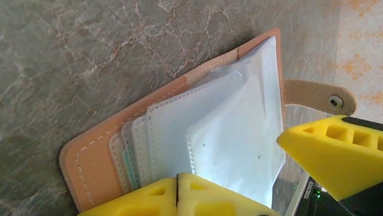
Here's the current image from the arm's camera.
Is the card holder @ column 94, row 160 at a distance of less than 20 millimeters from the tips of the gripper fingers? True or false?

false

